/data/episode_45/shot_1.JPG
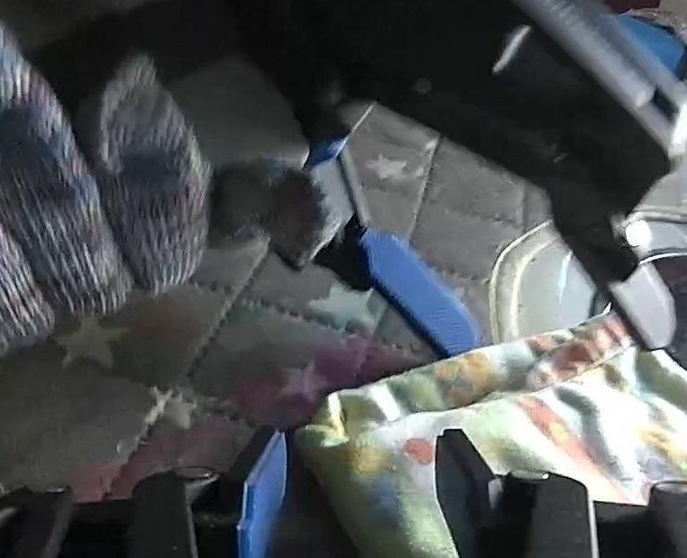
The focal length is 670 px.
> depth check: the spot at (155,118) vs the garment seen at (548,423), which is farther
The garment seen at (548,423)
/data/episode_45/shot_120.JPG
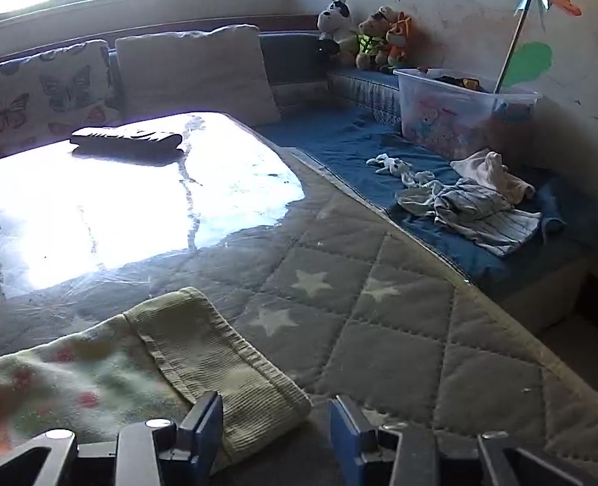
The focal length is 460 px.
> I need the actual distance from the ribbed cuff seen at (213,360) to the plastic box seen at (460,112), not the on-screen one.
125.8 cm
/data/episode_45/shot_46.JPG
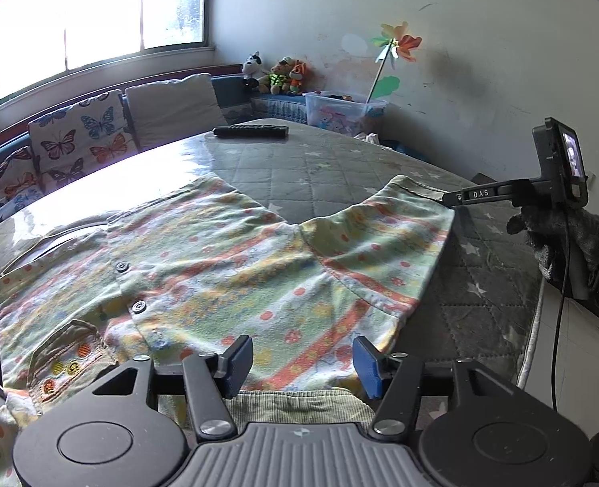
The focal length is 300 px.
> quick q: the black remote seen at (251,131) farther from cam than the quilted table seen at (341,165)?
Yep
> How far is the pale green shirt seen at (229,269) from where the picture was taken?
24.9 cm
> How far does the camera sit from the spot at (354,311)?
21.2 cm
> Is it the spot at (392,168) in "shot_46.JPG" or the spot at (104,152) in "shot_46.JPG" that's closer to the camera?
The spot at (392,168) in "shot_46.JPG"
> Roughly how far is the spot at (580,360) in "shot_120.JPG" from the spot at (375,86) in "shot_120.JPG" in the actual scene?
119.8 cm
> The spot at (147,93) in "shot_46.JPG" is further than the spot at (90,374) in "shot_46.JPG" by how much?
130.2 cm
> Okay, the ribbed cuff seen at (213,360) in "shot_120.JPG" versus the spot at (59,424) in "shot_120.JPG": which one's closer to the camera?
The spot at (59,424) in "shot_120.JPG"
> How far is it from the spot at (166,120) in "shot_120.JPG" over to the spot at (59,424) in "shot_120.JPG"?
50.7 cm
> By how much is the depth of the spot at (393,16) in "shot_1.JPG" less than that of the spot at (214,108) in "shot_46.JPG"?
164.1 cm
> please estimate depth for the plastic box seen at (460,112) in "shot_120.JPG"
125.0 cm
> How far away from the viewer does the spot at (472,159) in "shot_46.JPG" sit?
134.9 cm
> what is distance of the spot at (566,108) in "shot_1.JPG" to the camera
12.3 cm
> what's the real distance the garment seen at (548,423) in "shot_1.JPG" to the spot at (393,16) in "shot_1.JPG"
12.8 cm
